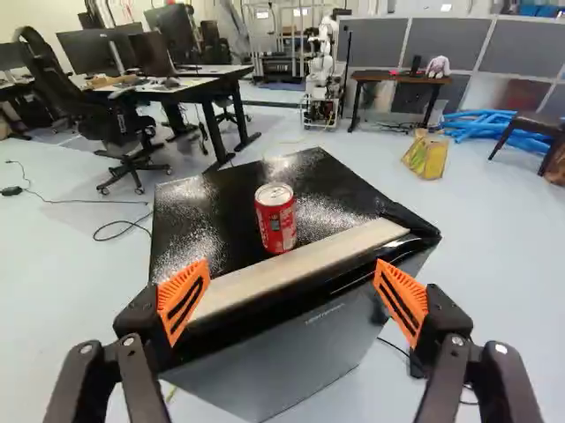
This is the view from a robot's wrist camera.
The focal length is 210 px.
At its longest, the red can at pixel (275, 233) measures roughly 4.6 in.
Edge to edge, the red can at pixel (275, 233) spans 2.2 in.
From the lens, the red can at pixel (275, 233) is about 12.3 in away.
